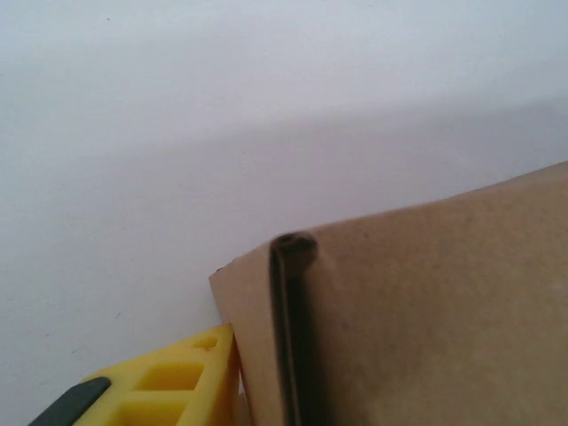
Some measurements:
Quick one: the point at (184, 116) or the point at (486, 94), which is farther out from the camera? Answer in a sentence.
Of the point at (486, 94) and the point at (184, 116), the one with the larger depth is the point at (486, 94).

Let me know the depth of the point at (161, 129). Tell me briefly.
The point at (161, 129) sits 15.7cm from the camera.

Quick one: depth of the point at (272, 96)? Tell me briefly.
The camera is separated from the point at (272, 96) by 17.2cm.

